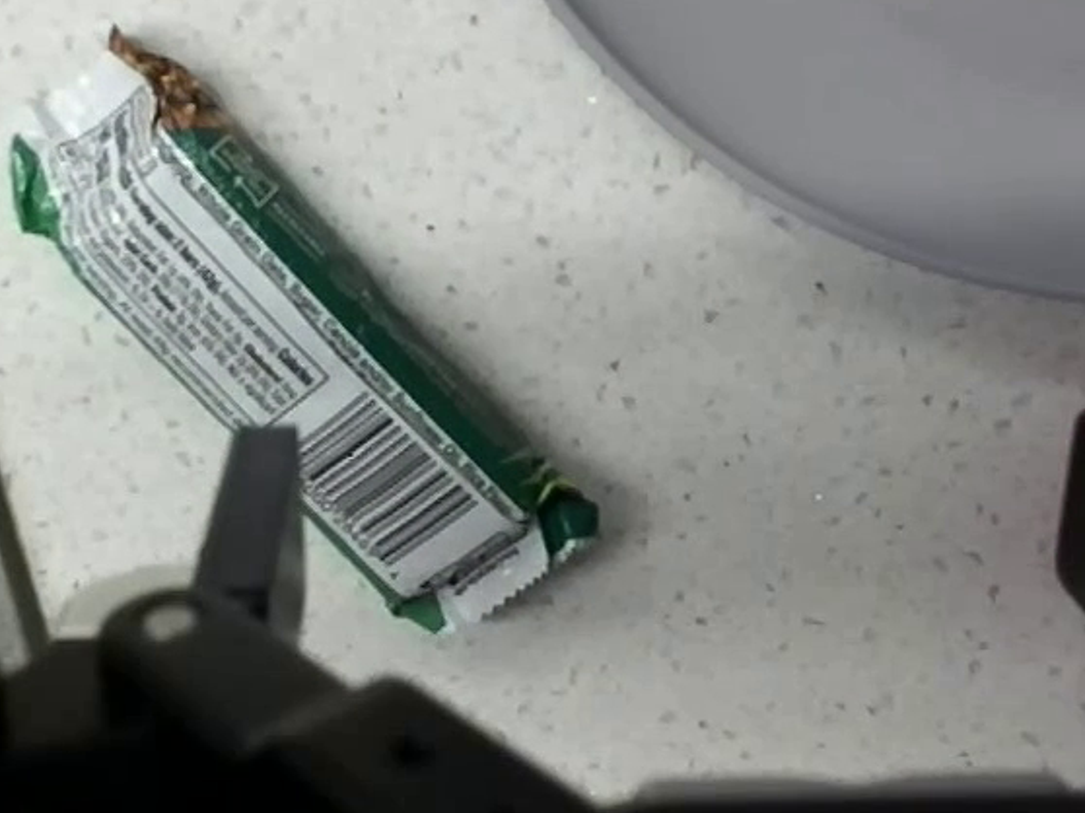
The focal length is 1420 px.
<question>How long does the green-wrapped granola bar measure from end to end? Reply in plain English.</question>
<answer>around 13.5 cm</answer>
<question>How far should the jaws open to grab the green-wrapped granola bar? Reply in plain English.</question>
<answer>Roughly 4.0 cm.</answer>
